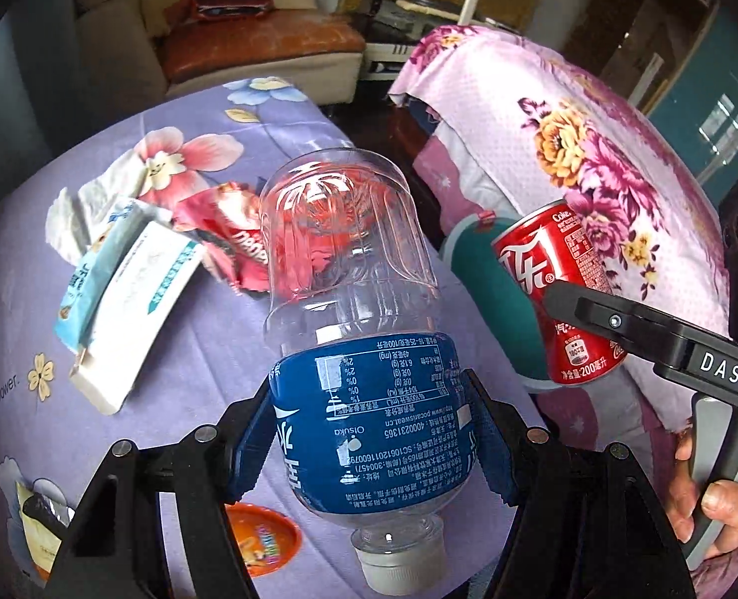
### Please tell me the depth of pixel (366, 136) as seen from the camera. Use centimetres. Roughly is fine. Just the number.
109

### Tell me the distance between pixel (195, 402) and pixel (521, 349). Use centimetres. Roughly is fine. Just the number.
46

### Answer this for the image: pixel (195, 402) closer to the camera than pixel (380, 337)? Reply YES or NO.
NO

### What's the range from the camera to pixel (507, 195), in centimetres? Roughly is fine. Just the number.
49

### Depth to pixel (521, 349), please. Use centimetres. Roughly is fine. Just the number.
45

